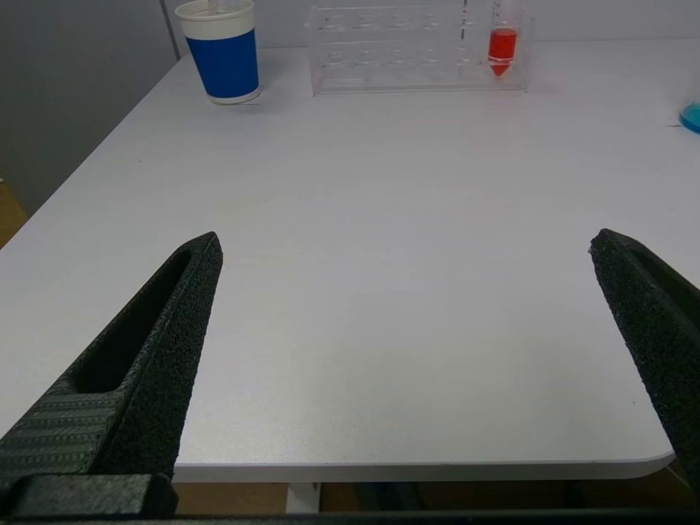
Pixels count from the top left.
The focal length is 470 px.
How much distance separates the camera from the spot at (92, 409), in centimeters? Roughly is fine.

7 cm

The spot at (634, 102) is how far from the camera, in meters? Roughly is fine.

0.48 m

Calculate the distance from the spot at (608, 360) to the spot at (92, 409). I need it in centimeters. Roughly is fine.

25 cm

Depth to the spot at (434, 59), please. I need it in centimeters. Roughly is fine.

55 cm

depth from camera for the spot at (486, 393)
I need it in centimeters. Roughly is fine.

24 cm

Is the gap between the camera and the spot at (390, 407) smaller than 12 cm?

no

